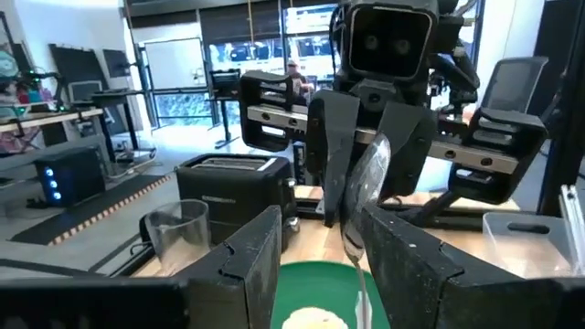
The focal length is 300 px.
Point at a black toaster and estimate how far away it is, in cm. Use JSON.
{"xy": [242, 183], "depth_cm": 53.4}
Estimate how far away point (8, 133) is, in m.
2.736
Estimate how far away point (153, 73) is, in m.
5.000
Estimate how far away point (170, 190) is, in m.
3.140
